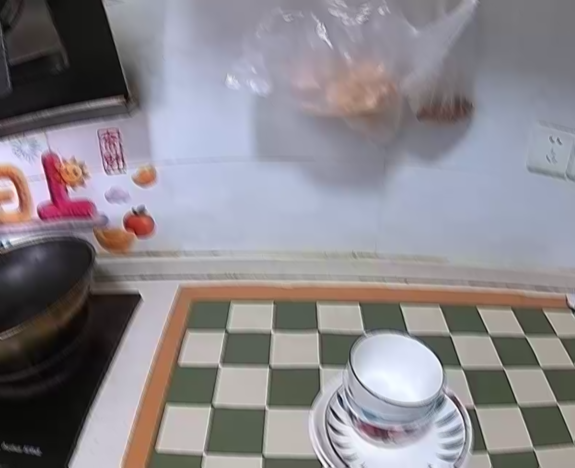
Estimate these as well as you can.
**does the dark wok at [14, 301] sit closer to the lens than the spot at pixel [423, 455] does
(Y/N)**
N

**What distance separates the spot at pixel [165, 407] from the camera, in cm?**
The camera is 55.4cm from the spot at pixel [165, 407].

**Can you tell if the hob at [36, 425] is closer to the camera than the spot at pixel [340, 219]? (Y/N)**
Y

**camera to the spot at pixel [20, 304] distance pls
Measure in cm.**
The depth is 69.4cm.

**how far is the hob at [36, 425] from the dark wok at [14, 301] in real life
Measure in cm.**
roughly 26.7cm

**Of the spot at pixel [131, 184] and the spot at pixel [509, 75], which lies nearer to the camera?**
The spot at pixel [509, 75], it seems.

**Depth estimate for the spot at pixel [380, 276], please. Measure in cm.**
I'd estimate 83.6cm.

